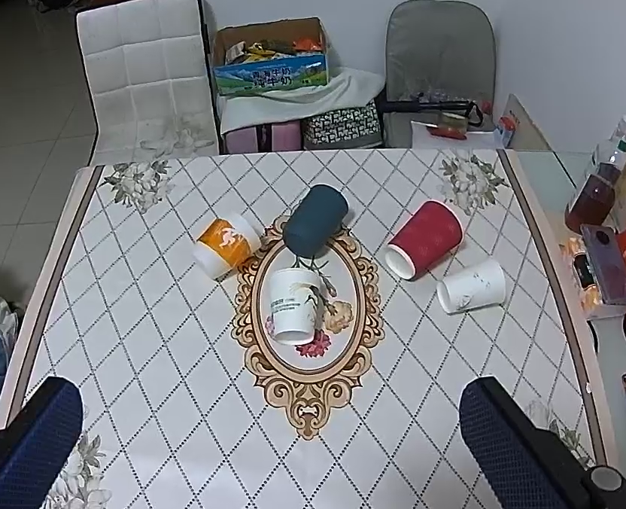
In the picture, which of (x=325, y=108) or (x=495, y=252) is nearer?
(x=495, y=252)

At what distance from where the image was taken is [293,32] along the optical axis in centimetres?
137.6

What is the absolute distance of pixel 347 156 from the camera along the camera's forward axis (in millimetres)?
881

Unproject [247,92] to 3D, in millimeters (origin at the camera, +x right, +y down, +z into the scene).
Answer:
(-193, -490, 1324)

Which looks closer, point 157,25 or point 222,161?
point 222,161

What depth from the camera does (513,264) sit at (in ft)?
2.393

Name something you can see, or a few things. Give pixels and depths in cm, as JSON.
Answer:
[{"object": "patterned table", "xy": [189, 447], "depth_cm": 53.4}]

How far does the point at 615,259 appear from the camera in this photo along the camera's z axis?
651 millimetres

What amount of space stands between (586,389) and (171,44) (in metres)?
1.378

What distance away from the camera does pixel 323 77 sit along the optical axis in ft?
4.273

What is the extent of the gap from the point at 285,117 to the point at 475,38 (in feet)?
2.336

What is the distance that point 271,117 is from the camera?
134.0 centimetres

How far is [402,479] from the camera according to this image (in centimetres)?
51.8

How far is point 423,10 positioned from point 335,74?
37.8 cm

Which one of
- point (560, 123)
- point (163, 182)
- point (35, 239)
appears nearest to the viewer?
point (163, 182)

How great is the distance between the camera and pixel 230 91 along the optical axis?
132.4 cm

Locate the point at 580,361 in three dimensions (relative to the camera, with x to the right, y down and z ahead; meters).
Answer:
(0.416, 0.165, 0.615)

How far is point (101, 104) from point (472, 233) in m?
1.216
